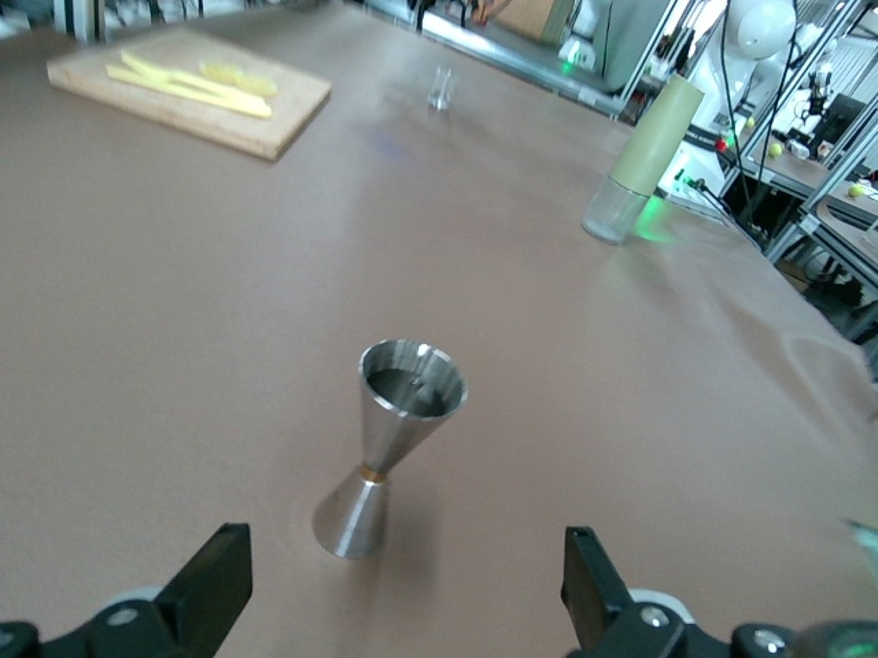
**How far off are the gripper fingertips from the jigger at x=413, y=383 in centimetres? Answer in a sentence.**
The gap is 9.2 cm.

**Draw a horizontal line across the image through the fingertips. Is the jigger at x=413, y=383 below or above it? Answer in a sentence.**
The jigger at x=413, y=383 appears above the fingertips in the image.

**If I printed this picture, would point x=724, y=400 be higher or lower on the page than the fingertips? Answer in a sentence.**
In the picture, point x=724, y=400 appears higher than the fingertips.

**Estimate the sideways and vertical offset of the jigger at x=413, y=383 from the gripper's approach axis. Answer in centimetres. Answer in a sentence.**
Move the gripper 0.4 cm left and 3.2 cm up.

